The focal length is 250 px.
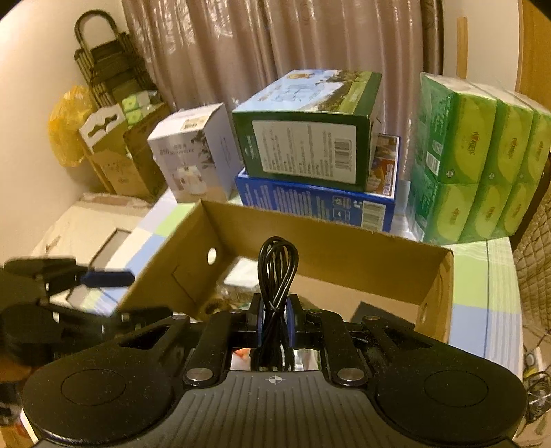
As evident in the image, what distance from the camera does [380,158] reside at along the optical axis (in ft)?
1.382

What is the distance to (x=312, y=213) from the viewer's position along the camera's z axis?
430 mm

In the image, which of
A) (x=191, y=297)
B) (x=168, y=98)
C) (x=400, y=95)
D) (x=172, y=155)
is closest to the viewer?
(x=191, y=297)

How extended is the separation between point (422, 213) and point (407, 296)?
0.140 metres

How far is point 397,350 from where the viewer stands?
65mm

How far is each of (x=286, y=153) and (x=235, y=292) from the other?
0.214m

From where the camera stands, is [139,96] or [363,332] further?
[139,96]

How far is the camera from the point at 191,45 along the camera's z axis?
97.8 cm

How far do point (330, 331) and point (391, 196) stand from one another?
12.94 inches

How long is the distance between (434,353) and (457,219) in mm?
378

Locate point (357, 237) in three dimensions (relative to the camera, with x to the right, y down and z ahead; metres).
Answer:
(0.095, 0.000, 0.282)

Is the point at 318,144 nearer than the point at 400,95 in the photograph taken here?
Yes

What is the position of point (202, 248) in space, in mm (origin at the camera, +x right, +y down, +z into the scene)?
(-108, 16, 378)

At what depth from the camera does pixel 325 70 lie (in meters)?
0.441

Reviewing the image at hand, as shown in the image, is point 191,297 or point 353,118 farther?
point 191,297

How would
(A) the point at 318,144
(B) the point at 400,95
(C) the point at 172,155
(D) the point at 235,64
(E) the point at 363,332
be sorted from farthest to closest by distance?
1. (D) the point at 235,64
2. (B) the point at 400,95
3. (C) the point at 172,155
4. (A) the point at 318,144
5. (E) the point at 363,332

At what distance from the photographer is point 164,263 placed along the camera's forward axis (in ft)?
1.036

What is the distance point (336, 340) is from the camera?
7.4 cm

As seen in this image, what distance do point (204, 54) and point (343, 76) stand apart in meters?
0.997

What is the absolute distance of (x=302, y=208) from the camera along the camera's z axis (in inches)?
16.92

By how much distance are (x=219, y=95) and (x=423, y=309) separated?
1.340 m

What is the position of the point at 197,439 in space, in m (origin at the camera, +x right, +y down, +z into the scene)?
(-0.015, 0.039, 0.037)

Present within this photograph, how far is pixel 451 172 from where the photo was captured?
0.286 m
